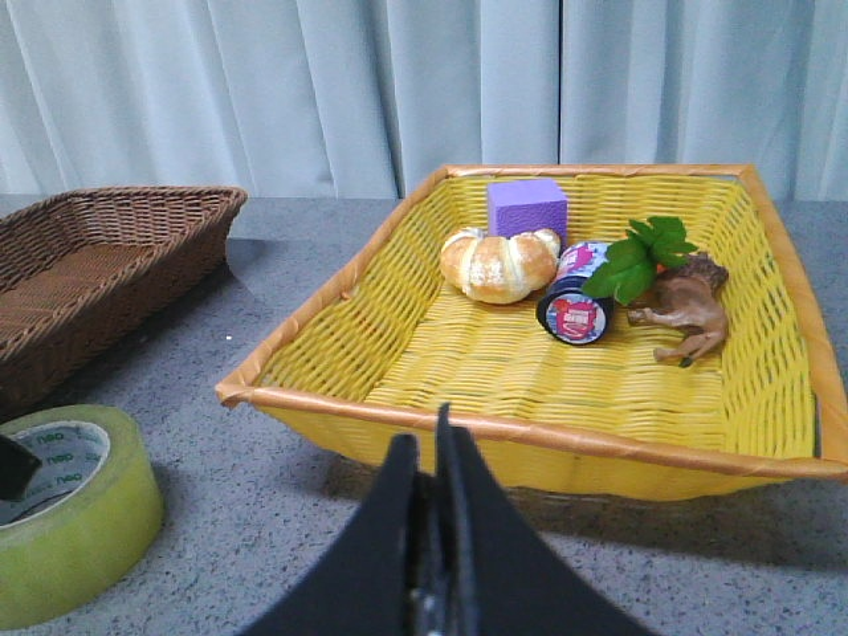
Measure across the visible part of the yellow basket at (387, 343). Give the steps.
True size ≈ 29.8 cm
Edge pixels: (273, 333), (826, 333)
Size in the image = 826 - 273 = 553 px
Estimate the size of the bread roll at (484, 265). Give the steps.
True size ≈ 9.1 cm
Edge pixels: (440, 265), (555, 267)
Size in the image = √((555 - 440)² + (267 - 265)²) = 115 px
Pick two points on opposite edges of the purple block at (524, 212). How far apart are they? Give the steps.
True size ≈ 6.3 cm
Edge pixels: (488, 212), (566, 212)
Size in the image = 566 - 488 = 78 px
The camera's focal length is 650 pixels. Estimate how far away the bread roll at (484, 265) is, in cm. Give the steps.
Distance from the camera = focal length · true size / size in the image = 650 · 9.1 / 115 = 51.4 cm
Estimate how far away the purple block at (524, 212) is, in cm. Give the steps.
Distance from the camera = focal length · true size / size in the image = 650 · 6.3 / 78 = 52.5 cm
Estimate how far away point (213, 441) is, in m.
0.418
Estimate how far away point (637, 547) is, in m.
0.316
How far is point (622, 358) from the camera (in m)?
0.445
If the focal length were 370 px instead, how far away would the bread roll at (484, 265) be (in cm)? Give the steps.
Distance from the camera = focal length · true size / size in the image = 370 · 9.1 / 115 = 29.3 cm
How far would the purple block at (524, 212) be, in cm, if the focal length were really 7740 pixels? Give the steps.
Distance from the camera = focal length · true size / size in the image = 7740 · 6.3 / 78 = 625.2 cm
